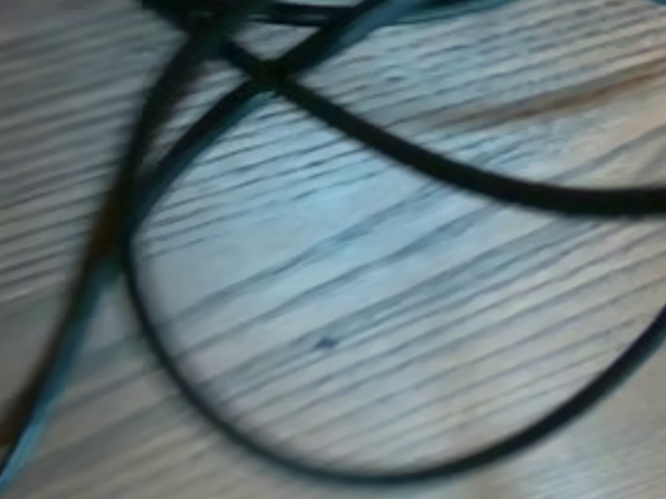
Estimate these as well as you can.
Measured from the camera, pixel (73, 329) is 17.0 centimetres away.
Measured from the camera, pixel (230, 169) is 15.1 centimetres away.
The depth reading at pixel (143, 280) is 16.5 centimetres.
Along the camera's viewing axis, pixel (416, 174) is 15.6 centimetres out.
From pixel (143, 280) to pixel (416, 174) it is 5.9 centimetres.
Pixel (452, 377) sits 19.6 centimetres from the camera.
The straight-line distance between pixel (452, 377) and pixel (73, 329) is 8.8 centimetres.
